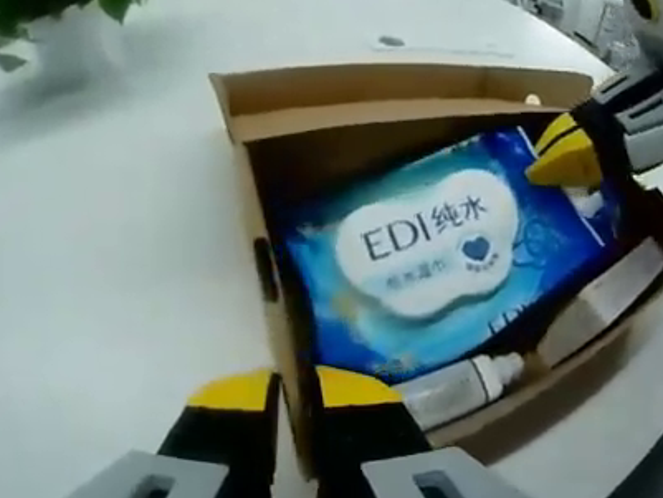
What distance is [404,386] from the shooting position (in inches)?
6.42

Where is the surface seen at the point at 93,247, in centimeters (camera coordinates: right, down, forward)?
(-18.2, 0.3, 22.4)

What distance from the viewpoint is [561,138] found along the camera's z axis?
0.166 m

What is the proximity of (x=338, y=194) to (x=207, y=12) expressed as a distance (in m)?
0.606

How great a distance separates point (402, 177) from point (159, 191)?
19.4cm

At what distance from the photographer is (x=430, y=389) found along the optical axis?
160 mm

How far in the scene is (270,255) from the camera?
14.2 cm

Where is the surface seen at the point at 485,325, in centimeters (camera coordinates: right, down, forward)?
(8.1, 4.1, 16.8)

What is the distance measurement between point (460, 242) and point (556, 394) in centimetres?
13.4

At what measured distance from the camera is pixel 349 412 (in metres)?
0.080

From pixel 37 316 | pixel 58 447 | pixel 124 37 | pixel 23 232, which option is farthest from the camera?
pixel 124 37

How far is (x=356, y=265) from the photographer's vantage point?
0.185m

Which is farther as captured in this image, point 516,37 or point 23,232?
point 516,37

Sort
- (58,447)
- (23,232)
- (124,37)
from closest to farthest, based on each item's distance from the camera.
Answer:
(58,447) → (23,232) → (124,37)

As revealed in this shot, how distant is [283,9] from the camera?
1.818ft

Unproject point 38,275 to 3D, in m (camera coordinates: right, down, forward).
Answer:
(-0.227, 0.028, 0.203)

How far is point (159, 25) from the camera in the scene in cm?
50.6

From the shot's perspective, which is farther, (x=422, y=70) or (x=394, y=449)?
(x=422, y=70)

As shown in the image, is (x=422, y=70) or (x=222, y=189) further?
(x=422, y=70)

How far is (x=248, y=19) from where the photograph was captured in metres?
0.513

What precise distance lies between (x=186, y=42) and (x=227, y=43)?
79 mm

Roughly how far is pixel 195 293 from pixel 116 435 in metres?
0.107

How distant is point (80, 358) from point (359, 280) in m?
0.184
